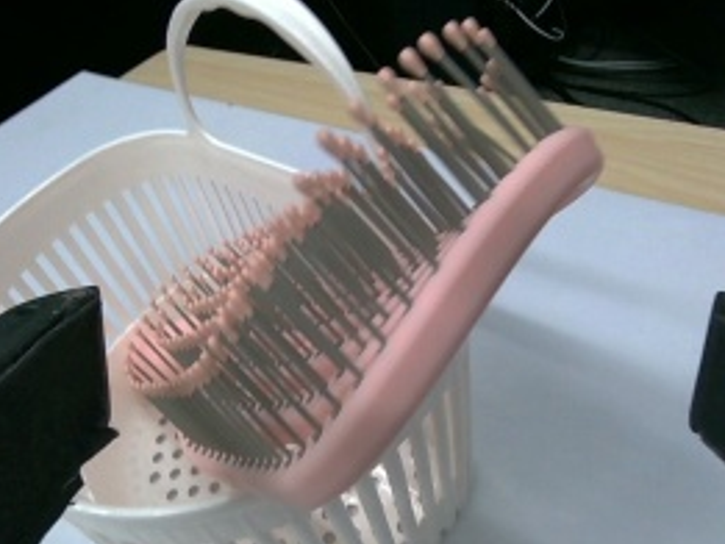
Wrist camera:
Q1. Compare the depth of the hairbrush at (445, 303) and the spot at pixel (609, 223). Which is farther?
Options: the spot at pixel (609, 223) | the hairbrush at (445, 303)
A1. the spot at pixel (609, 223)

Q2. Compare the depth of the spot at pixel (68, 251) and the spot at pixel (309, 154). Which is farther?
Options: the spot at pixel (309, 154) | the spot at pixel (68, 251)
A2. the spot at pixel (309, 154)

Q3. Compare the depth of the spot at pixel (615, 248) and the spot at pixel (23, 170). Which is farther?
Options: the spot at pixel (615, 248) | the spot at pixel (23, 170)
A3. the spot at pixel (23, 170)

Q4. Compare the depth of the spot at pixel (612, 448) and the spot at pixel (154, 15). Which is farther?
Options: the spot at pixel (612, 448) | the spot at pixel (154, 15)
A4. the spot at pixel (154, 15)

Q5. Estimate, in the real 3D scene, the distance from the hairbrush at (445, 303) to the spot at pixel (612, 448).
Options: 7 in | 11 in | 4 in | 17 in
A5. 7 in

